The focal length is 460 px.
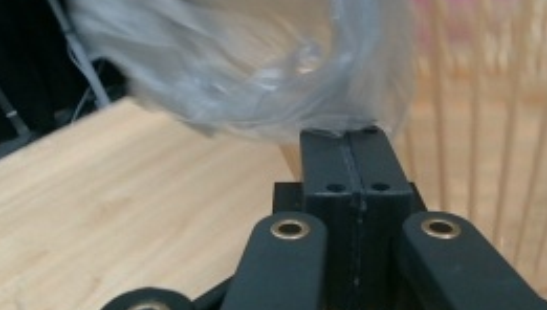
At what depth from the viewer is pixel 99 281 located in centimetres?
28.5

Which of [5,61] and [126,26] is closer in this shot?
[126,26]

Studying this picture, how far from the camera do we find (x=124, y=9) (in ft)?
0.372

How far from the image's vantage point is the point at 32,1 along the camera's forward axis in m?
1.724

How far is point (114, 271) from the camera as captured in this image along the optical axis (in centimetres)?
29.0

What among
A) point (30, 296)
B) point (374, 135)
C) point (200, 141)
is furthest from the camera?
point (200, 141)

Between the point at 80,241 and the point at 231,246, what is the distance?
0.114 meters

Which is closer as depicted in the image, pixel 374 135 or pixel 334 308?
pixel 334 308

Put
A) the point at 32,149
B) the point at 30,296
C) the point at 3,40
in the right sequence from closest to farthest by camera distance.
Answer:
1. the point at 30,296
2. the point at 32,149
3. the point at 3,40

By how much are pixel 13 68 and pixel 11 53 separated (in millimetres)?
56

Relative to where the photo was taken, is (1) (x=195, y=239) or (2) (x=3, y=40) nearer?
(1) (x=195, y=239)

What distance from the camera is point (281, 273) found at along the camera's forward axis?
6.6 cm

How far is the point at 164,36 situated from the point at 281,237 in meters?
0.063

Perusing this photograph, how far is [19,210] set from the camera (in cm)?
37.5

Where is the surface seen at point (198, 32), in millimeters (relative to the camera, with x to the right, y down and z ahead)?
(-18, -30, 112)

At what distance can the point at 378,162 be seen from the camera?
95 mm

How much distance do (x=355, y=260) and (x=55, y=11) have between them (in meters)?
1.888

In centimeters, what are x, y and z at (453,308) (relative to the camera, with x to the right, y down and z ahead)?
(2.3, 2.0, 5.6)

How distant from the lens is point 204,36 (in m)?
0.112

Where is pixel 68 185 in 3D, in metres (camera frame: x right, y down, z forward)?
(-0.171, 0.025, 0.389)

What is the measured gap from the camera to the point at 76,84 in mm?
1908

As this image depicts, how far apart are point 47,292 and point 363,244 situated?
0.871 ft

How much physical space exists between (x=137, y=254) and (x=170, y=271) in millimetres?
32
